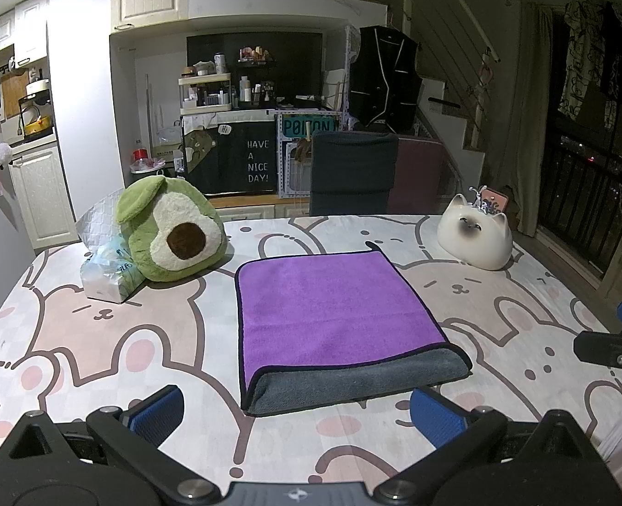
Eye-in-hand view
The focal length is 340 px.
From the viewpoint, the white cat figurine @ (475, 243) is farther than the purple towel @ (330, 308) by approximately 13.1 cm.
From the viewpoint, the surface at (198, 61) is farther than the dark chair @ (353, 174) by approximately 65.4 cm.
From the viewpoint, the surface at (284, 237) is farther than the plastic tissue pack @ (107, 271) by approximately 23.4 cm.
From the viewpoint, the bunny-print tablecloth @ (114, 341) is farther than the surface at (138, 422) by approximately 34.1 cm.
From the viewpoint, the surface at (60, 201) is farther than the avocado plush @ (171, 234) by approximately 140.8 cm.
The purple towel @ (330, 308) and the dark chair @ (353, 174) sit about 102.1 cm from each other.
